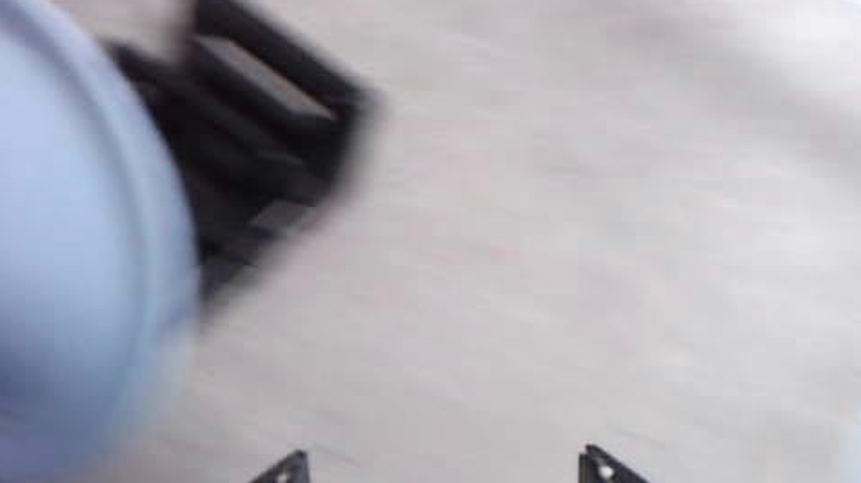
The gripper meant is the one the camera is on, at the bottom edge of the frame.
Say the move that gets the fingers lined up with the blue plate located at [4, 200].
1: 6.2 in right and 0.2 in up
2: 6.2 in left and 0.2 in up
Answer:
2: 6.2 in left and 0.2 in up
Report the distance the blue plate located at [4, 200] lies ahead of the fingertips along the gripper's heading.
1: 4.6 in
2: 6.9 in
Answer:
2: 6.9 in
